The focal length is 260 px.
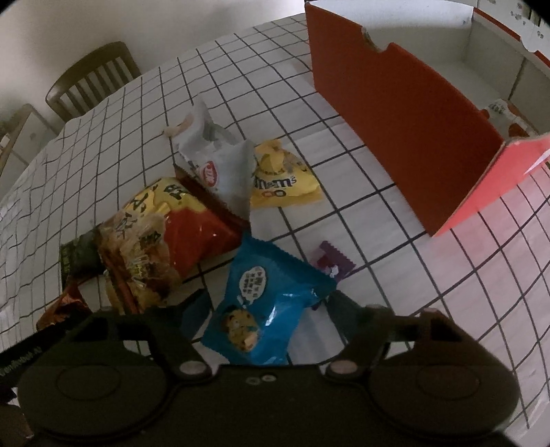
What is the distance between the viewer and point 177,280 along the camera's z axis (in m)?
0.154

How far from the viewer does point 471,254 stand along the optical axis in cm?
15.1

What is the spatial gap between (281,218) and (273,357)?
106 millimetres

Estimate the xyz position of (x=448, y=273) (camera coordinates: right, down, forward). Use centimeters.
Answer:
(13.0, 2.9, 15.1)

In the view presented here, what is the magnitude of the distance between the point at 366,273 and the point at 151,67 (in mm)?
1140

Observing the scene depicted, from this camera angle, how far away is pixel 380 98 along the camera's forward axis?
0.151 meters

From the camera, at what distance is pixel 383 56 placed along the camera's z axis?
0.120m

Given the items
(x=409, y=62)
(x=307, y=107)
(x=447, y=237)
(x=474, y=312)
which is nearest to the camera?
(x=409, y=62)

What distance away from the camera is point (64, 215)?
0.862 ft

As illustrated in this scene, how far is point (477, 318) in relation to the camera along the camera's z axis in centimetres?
13.2

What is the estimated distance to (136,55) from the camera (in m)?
0.747

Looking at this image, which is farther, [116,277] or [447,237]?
[447,237]

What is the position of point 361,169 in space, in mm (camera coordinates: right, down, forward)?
(77, -55, 200)

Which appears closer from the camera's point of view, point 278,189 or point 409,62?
point 409,62

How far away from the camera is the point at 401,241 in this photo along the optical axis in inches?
6.66

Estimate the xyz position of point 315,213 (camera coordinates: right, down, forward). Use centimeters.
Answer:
(3.4, -1.6, 19.2)

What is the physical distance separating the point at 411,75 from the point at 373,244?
11.7 centimetres

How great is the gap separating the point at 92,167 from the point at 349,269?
34.3 centimetres

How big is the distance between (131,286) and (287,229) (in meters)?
0.116

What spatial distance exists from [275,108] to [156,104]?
187 millimetres

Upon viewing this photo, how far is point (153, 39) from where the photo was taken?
0.722m

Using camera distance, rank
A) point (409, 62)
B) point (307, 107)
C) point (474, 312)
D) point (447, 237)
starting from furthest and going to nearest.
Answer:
point (307, 107), point (447, 237), point (474, 312), point (409, 62)

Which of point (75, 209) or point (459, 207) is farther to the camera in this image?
point (75, 209)
